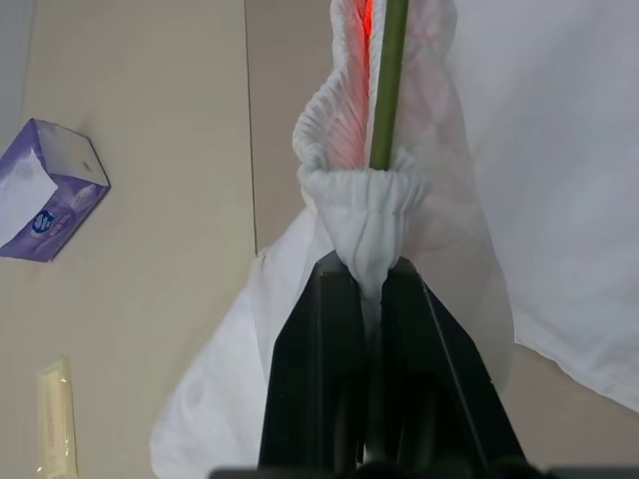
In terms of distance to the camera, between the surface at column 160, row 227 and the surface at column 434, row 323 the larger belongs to the surface at column 160, row 227.
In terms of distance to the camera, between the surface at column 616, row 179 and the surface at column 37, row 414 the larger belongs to the surface at column 37, row 414.
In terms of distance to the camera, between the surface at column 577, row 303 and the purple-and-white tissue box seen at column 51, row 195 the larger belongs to the purple-and-white tissue box seen at column 51, row 195.
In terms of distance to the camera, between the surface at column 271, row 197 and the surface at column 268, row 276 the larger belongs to the surface at column 271, row 197.
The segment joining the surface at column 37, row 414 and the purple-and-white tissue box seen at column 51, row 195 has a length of 22.0 cm.
